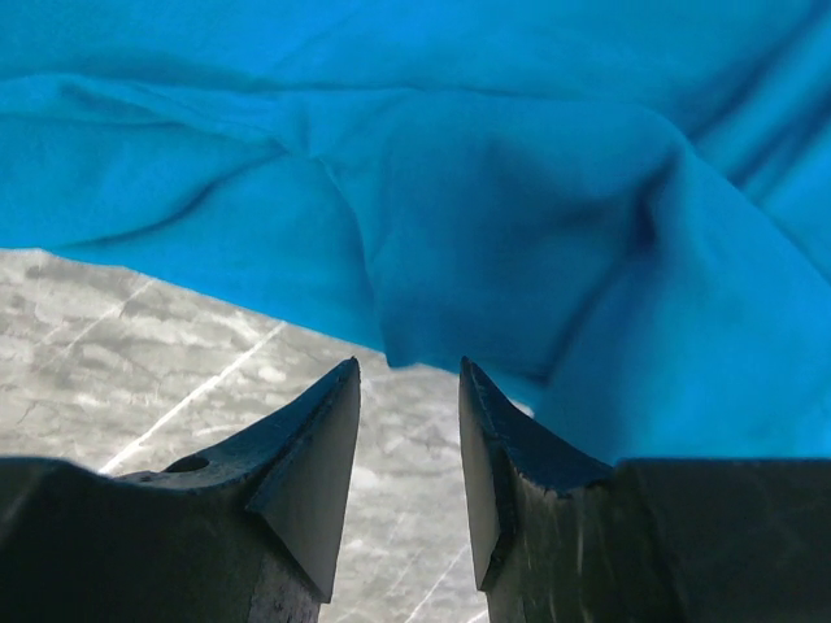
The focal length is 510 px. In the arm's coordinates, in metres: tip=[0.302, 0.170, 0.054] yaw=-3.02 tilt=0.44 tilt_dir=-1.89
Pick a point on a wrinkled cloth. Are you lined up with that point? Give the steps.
Wrinkled cloth: pixel (573, 195)
Where the gripper would land: (396, 329)
Gap right in the picture ≈ 0.054 m
Gap up in the picture ≈ 0.046 m
Picture right, in the arm's axes = (cos(yaw), sin(yaw)) = (cos(-3.02), sin(-3.02)) = (-0.993, -0.121)
Picture up, in the arm's axes = (-sin(yaw), cos(yaw)) = (0.121, -0.993)
Move = gap right × picture right + gap up × picture up = 0.054 × (-0.993, -0.121) + 0.046 × (0.121, -0.993) = (-0.048, -0.052) m
New position = tip + move = (0.302, 0.170) + (-0.048, -0.052) = (0.254, 0.118) m
Length of the move = √((-0.048)² + (-0.052)²) = 0.071 m
Lined up (within 0.02 m)? 0.071 ≥ 0.02, so no
